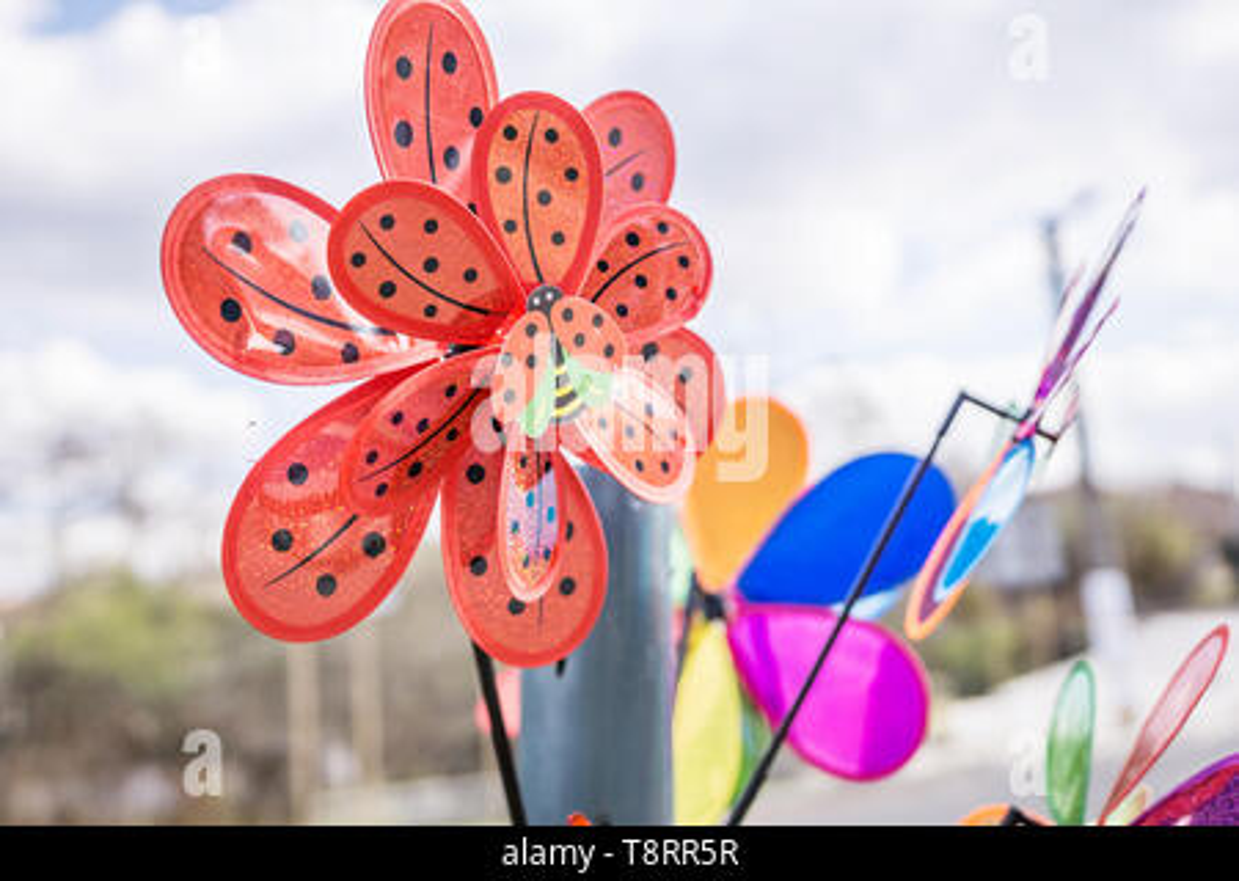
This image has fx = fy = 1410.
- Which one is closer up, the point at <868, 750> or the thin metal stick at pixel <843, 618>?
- The thin metal stick at pixel <843, 618>
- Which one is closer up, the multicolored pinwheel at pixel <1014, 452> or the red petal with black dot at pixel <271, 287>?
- The red petal with black dot
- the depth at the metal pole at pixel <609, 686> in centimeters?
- 73.4 centimeters
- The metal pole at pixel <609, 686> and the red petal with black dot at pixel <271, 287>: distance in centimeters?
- 26.5 centimeters
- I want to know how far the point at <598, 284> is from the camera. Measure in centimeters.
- 70.3 centimeters
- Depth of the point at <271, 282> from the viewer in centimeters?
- 64.9 centimeters
